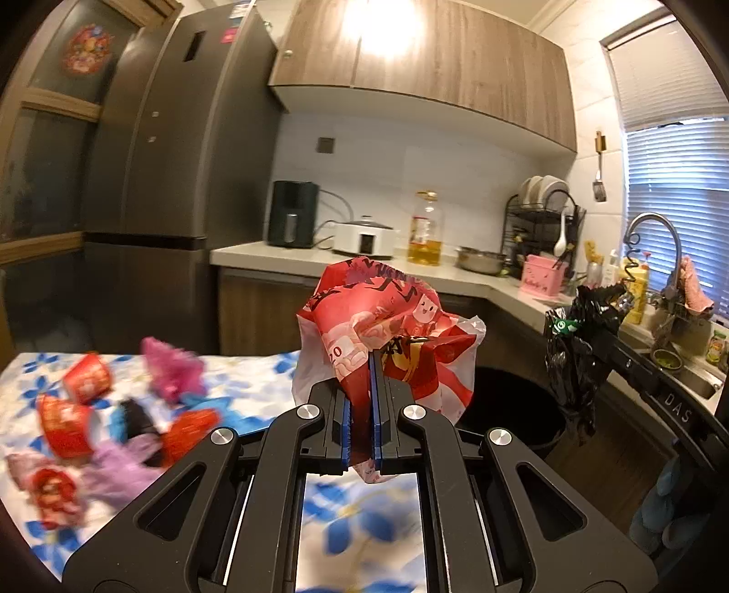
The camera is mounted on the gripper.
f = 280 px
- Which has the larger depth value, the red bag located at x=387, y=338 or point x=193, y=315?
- Probably point x=193, y=315.
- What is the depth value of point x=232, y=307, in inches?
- Around 36.8 inches.
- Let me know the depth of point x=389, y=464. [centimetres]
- Somewhere near 6.3 centimetres.
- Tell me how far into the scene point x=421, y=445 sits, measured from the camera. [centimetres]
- It's about 6.6 centimetres away.
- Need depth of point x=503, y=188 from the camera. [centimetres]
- Maybe 137.5 centimetres.
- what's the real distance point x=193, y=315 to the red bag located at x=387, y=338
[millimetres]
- It comes to 895 millimetres.
